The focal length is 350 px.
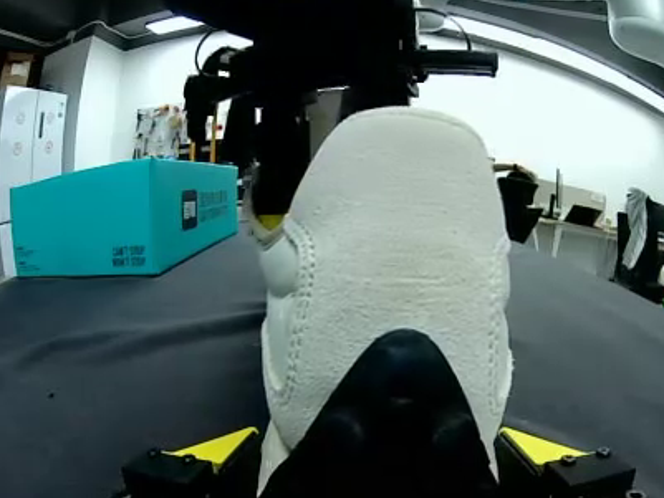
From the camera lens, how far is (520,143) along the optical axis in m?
3.013

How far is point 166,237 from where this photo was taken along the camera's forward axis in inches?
16.23

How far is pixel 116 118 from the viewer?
3.127 meters

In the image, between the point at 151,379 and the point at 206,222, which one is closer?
the point at 151,379

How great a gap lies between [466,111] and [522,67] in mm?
867

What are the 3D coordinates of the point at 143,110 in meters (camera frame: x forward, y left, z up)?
(3.118, 2.018, 1.523)

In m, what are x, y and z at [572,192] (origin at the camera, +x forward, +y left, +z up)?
(2.941, -2.398, 0.673)

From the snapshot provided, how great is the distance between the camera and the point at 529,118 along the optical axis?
296.0cm

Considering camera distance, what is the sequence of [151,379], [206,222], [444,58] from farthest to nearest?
1. [206,222]
2. [151,379]
3. [444,58]

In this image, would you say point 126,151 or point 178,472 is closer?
point 178,472

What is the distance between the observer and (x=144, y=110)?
3.120 meters

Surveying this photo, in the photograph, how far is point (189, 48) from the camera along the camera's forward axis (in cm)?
300.0

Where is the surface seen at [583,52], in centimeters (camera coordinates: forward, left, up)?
(241.4, -234.6, 212.5)

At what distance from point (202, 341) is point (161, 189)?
25.1 cm

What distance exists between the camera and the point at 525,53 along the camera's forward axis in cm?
276.5

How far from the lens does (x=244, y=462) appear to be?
8.2cm

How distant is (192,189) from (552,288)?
1.690 ft

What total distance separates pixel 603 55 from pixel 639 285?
243.4cm

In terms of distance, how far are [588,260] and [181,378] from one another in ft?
13.126

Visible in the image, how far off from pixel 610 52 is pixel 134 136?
5.018 metres

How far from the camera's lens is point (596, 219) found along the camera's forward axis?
2716 millimetres

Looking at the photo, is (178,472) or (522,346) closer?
(178,472)

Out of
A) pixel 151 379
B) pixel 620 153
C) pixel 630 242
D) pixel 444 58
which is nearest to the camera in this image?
pixel 444 58
